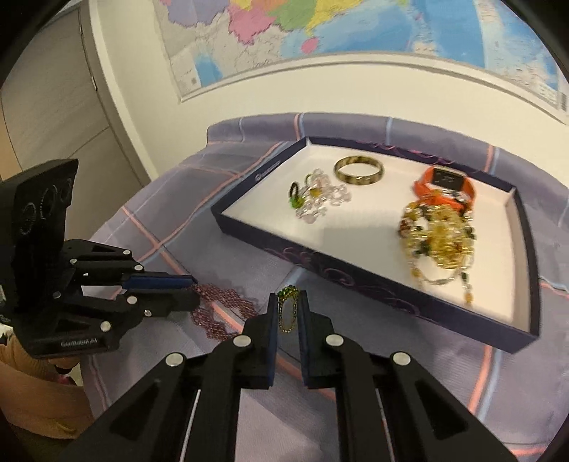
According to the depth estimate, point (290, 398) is 106 millimetres from the camera.
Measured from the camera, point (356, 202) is 208 millimetres away.
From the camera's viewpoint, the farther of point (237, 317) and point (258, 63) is point (258, 63).
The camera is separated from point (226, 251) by 203 millimetres.
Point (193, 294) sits 139 millimetres from the camera.
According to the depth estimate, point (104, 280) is 127 millimetres from the camera.
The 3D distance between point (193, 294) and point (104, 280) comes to 81 millimetres.
